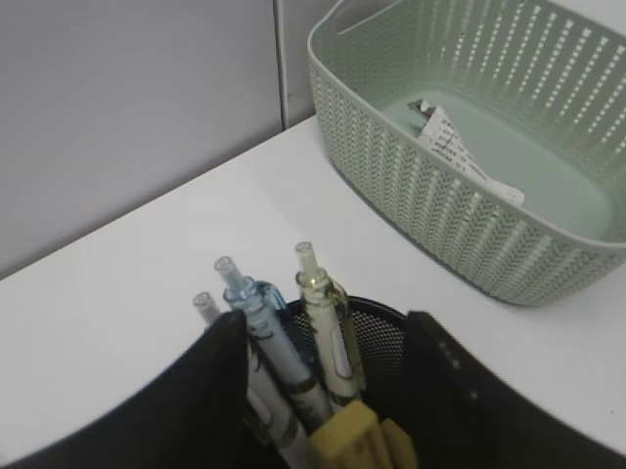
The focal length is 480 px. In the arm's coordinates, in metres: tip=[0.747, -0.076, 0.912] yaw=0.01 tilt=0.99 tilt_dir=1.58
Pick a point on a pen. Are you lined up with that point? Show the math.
Pen: at (325, 298)
Spot straight below the gripper: (319, 408)
Offset right in the image ≈ 0.001 m
Offset up in the image ≈ 0.024 m
Image right, in the arm's axes = (cos(yaw), sin(yaw)) = (cos(0.01), sin(0.01)) = (1.000, 0.010)
Image up, in the arm's axes = (-sin(yaw), cos(yaw)) = (-0.010, 1.000)
Move = offset right · image right + offset up · image up = 0.001 · (1.000, 0.010) + 0.024 · (-0.010, 1.000) = (0.001, 0.024) m
Goal = tip + move = (0.747, -0.076) + (0.001, 0.024) = (0.748, -0.052) m
Distance to move = √(0.001² + 0.024²) = 0.024 m
Lined up (within 0.02 m)? 0.024 ≥ 0.02, so no
